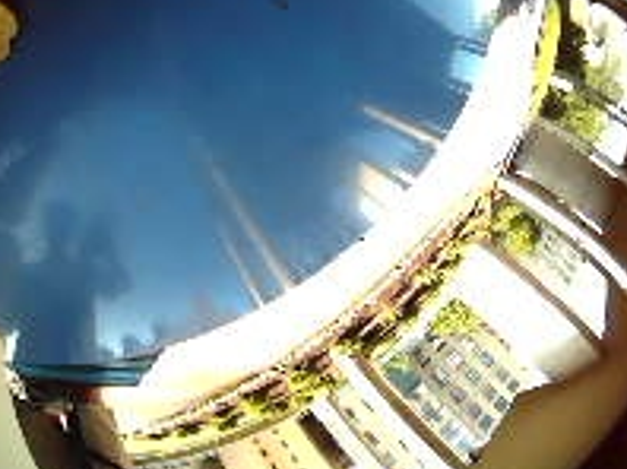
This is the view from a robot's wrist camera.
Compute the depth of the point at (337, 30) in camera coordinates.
9.7 centimetres
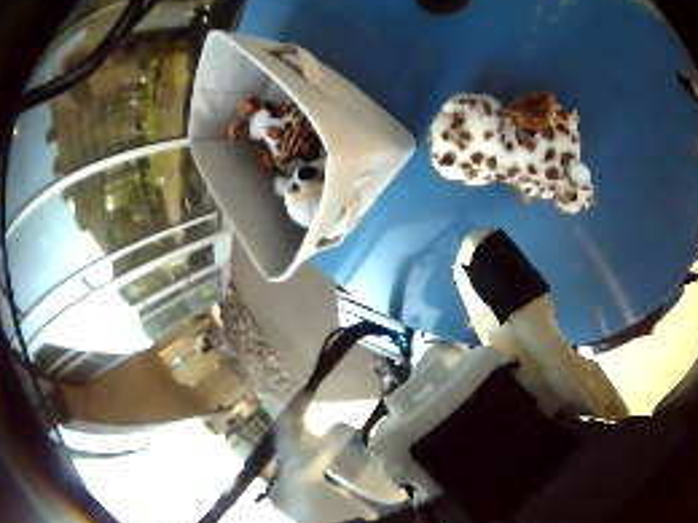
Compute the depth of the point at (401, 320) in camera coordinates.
39.0 centimetres
